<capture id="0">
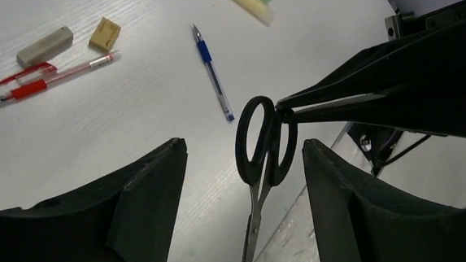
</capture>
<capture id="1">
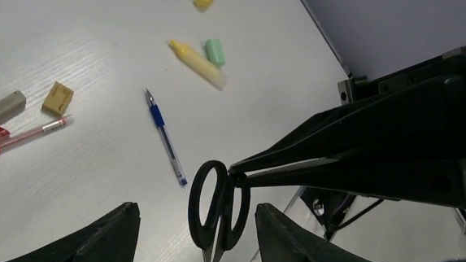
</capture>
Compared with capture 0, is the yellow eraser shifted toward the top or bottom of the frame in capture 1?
Bottom
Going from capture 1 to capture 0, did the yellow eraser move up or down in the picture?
Up
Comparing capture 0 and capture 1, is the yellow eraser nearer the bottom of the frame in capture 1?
Yes
